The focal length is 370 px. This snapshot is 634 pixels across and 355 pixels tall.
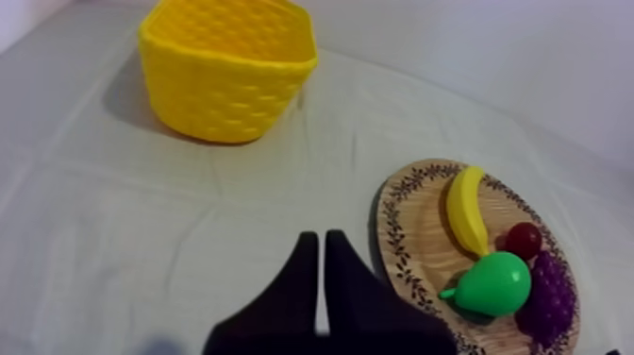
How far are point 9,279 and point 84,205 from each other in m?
0.10

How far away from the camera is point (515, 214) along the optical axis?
0.48 metres

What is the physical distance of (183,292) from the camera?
0.887ft

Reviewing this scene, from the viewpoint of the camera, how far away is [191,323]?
25.4 centimetres

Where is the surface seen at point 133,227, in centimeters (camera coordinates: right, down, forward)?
(-16.4, 4.2, 29.7)

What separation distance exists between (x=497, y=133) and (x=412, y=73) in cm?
21.6

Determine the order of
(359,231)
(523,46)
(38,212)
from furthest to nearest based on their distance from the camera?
(523,46)
(359,231)
(38,212)

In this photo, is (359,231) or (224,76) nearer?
(224,76)

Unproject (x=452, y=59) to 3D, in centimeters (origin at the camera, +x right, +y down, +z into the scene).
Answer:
(28.0, -25.0, 68.6)

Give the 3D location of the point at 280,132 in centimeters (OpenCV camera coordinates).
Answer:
(-4.5, -6.0, 46.0)

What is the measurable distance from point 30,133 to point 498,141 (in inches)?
29.95

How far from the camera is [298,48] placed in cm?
44.0

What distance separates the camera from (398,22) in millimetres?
636

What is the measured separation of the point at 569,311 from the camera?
0.31 metres

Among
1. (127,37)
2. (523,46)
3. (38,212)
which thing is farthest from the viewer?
(523,46)

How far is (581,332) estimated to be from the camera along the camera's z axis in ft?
1.14

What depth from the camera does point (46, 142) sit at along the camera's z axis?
0.32m

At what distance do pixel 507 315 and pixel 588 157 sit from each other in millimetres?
759

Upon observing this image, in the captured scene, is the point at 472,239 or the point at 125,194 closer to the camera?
the point at 125,194

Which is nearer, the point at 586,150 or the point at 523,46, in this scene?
the point at 523,46

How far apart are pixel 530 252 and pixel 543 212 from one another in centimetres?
17.9

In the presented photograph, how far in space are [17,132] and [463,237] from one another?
1.760ft

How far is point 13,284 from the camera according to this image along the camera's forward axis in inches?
8.38
